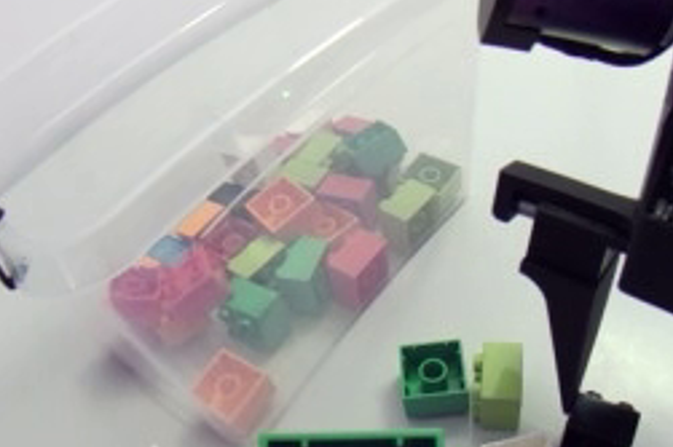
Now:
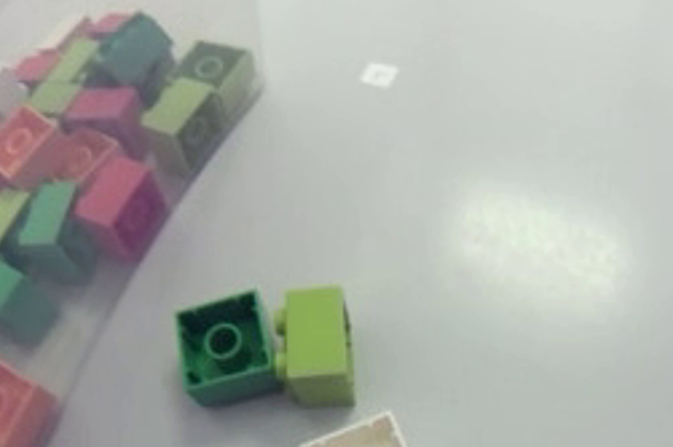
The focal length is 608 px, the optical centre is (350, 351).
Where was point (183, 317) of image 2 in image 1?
[405, 349]
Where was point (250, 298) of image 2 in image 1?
[456, 344]
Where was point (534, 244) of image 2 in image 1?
[655, 337]
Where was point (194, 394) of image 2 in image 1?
[406, 403]
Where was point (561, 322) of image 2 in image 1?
[669, 393]
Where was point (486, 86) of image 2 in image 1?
hidden
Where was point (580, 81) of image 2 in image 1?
out of view
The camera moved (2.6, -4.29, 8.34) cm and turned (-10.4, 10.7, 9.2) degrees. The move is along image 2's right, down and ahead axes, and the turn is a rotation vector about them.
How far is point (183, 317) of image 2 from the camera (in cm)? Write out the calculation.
Same point in image 1: (405, 349)
Lens distortion: small
With the camera's turn undone = (405, 349) rotated by (10.4, -10.7, -9.2) degrees = (281, 238)
Shift in x = 281 - 183 = 98 px
Pixels from centre = 281 - 350 = -69 px
Depth = (focal length * move right - pixels from centre * move ahead) / shift = (608 * 2.6 - (-69) * 8.34) / 98 = (1580.8 - (-575.46)) / 98 = 2156.26 / 98 = 22.0 cm
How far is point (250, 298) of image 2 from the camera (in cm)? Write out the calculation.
Same point in image 1: (456, 344)
Lens distortion: small
With the camera's turn undone = (456, 344) rotated by (10.4, -10.7, -9.2) degrees = (331, 225)
Shift in x = 331 - 250 = 81 px
Pixels from centre = 331 - 350 = -19 px
Depth = (focal length * move right - pixels from centre * move ahead) / shift = (608 * 2.6 - (-19) * 8.34) / 81 = (1580.8 - (-158.46)) / 81 = 1739.26 / 81 = 21.5 cm
